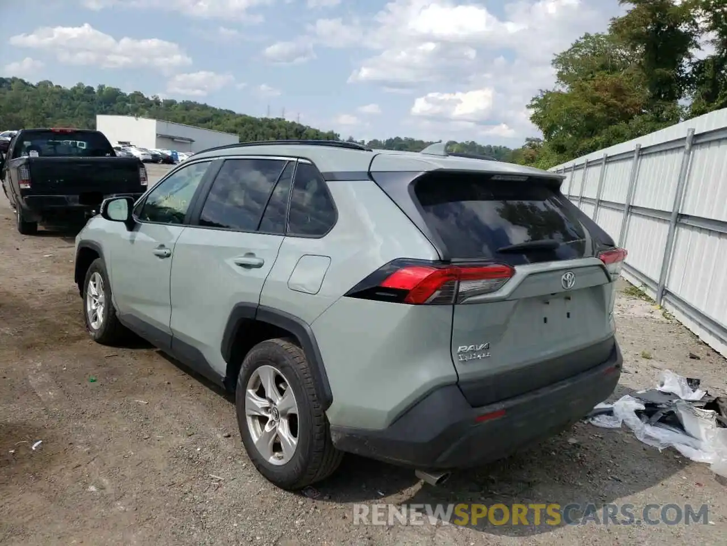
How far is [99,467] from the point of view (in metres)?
3.24

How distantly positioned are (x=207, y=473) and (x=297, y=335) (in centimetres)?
104

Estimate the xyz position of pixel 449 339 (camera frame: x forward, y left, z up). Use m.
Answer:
(2.48, -0.37, -0.28)

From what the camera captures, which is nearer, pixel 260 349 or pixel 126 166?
pixel 260 349

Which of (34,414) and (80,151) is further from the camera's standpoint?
(80,151)

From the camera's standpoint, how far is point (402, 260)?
2516 mm

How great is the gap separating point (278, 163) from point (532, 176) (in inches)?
56.8

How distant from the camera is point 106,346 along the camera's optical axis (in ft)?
17.0

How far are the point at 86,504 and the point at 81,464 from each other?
41 cm

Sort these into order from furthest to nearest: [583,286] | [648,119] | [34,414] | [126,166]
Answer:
[648,119] > [126,166] > [34,414] > [583,286]

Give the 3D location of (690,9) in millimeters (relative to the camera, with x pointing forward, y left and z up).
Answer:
(29266, -16428, 13202)

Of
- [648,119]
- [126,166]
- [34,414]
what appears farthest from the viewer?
[648,119]

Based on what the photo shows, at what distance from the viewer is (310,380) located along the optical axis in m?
2.81

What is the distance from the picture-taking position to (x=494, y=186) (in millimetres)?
2955

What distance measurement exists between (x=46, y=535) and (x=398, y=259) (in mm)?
2046

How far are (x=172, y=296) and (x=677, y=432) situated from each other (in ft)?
11.7

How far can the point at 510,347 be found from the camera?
2668 millimetres

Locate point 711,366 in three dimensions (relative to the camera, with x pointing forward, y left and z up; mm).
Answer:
(5535, -3312, -888)

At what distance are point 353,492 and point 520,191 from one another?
184cm

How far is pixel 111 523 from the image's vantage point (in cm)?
278

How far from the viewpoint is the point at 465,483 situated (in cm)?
326

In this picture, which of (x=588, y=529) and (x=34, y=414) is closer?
(x=588, y=529)

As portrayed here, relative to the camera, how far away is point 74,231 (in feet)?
38.6
